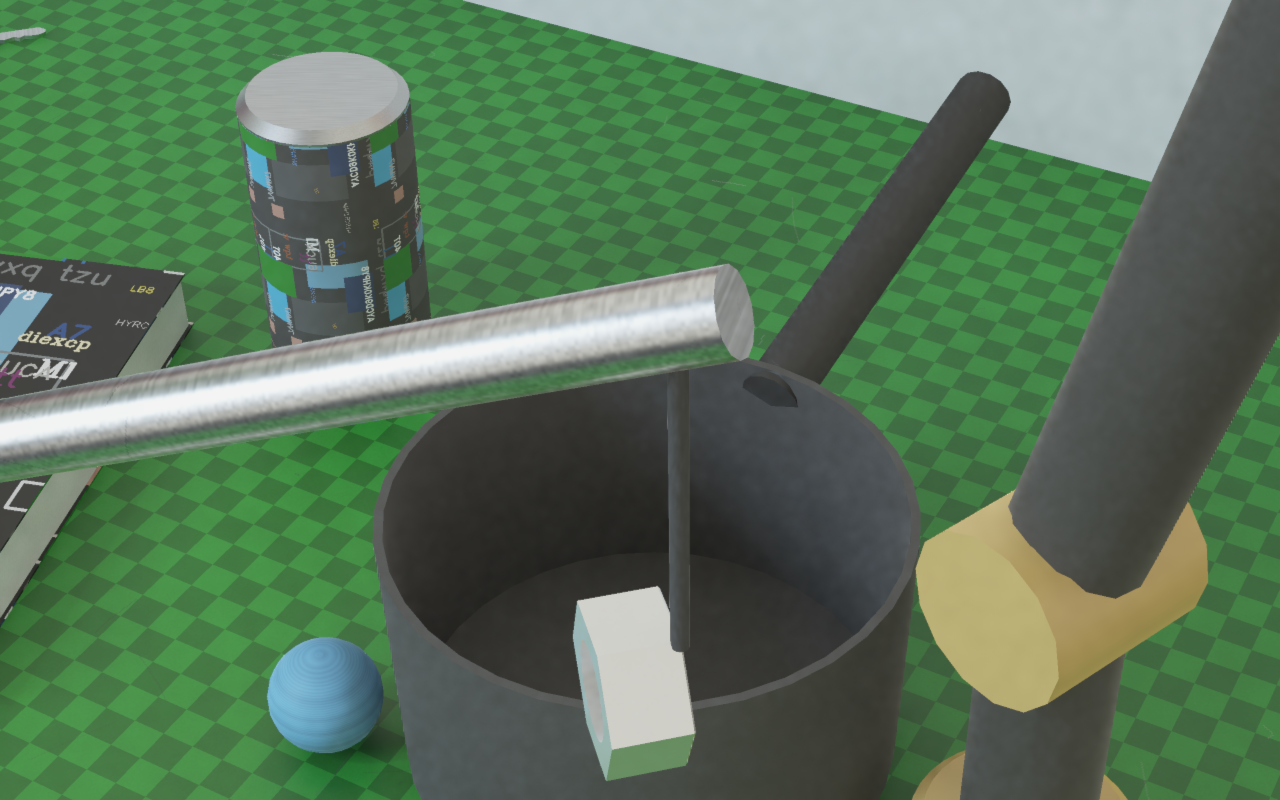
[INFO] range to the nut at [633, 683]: 33.7 cm
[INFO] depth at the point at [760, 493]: 76.1 cm
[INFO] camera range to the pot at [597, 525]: 78.0 cm
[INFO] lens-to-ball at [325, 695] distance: 69.9 cm
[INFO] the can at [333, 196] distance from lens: 81.4 cm
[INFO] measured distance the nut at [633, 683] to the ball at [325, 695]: 37.9 cm
